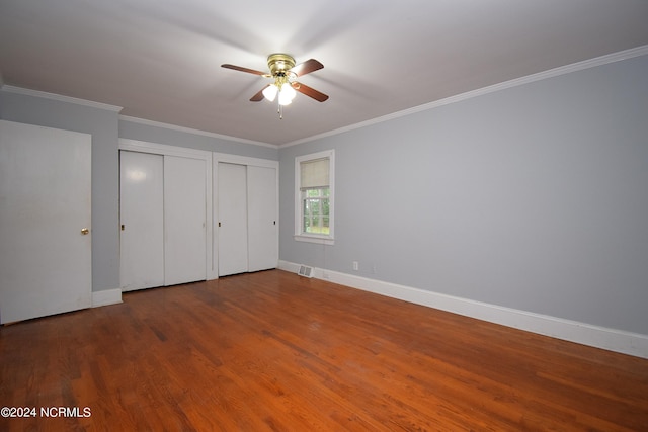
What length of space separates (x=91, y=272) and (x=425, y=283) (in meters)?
4.34

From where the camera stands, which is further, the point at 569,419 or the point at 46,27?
the point at 46,27

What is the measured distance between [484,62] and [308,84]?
1726mm

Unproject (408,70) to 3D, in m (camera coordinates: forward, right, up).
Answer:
(2.73, 0.83, 1.43)

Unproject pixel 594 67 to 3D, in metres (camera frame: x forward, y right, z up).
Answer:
(2.56, 2.48, 1.36)

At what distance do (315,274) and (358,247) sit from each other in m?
1.13

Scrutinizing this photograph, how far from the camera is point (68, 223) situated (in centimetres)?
338

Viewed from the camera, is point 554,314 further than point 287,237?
No

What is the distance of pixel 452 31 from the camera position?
2.14 m

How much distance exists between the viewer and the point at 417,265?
3.78m

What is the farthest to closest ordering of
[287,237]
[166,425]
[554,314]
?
1. [287,237]
2. [554,314]
3. [166,425]

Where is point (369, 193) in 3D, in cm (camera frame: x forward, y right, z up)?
(435, 70, 35)

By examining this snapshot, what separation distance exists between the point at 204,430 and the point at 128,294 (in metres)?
3.42

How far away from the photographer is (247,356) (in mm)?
2416

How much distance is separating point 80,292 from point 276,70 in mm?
3587

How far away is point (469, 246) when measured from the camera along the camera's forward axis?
3320 mm

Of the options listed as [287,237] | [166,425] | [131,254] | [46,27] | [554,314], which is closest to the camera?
[166,425]

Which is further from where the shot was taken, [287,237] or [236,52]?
[287,237]

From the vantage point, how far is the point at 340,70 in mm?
2738

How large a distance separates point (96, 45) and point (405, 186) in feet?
11.7

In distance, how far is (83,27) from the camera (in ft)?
6.85

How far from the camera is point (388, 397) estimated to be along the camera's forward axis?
6.25 feet

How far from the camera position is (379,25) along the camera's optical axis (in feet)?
6.75
